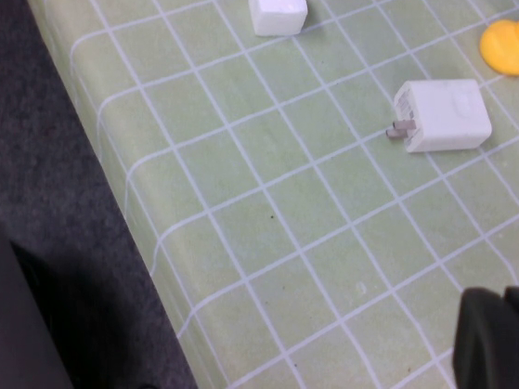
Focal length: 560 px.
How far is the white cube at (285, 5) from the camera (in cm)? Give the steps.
Real size ≈ 4.0 cm
Edges: (249, 5), (306, 5)
Apparent size = 306 - 249 = 57 px
Distance = focal length · real size / apparent size = 560 · 4.0 / 57 = 39.3 cm
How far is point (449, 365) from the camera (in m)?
0.334
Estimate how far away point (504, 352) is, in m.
0.087
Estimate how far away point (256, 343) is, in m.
0.314
